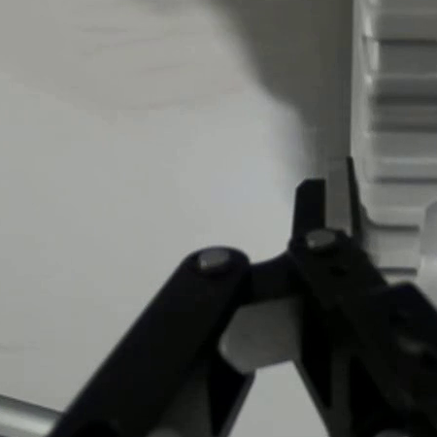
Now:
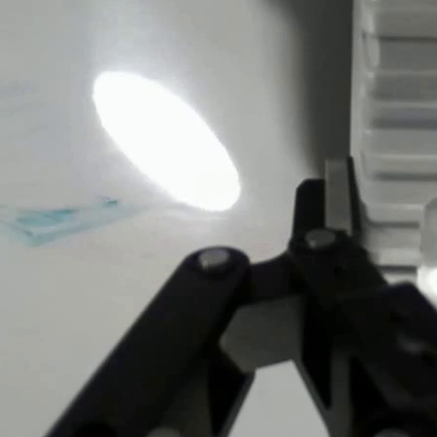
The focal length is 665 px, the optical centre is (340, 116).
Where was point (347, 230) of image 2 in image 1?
on the gripper
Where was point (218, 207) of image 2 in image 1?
out of view
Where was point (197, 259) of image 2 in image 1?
on the gripper
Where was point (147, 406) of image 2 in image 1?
on the gripper
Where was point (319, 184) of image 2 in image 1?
on the gripper
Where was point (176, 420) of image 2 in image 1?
on the gripper
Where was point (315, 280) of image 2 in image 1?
on the gripper
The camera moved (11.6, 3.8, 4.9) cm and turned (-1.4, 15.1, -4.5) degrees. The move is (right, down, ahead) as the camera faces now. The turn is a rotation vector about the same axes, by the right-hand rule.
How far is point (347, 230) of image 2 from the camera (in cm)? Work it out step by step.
Same point in image 1: it moves with the camera, so can't triangulate
Depth ≈ 12.8 cm
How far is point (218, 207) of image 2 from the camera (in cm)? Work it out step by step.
Same point in image 1: out of view, so can't triangulate
Depth ≈ 22.6 cm
